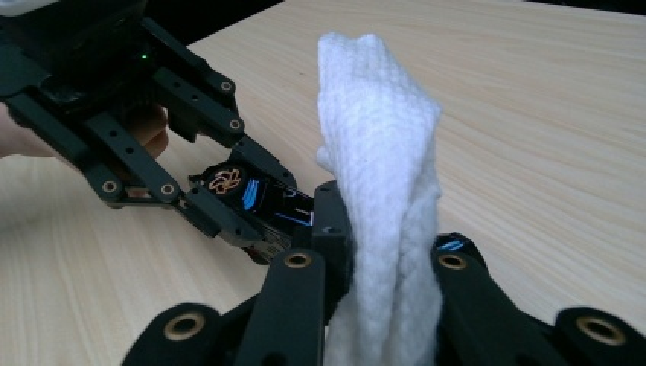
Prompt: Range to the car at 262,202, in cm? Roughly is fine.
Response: In camera coordinates, the car at 262,202 has a depth of 15 cm.

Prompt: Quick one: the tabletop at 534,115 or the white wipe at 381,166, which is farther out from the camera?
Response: Comparing how far the white wipe at 381,166 and the tabletop at 534,115 are from the camera, the farther is the tabletop.

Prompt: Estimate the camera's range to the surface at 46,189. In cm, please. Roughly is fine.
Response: The surface at 46,189 lies at roughly 29 cm from the camera.

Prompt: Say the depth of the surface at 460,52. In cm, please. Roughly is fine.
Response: The surface at 460,52 lies at roughly 31 cm from the camera.

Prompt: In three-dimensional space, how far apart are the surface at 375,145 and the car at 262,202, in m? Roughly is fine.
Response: Going straight from the surface at 375,145 to the car at 262,202 covers 0.08 m.

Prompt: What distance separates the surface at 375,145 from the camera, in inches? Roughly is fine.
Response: Along the camera's viewing axis, the surface at 375,145 is 3 in out.

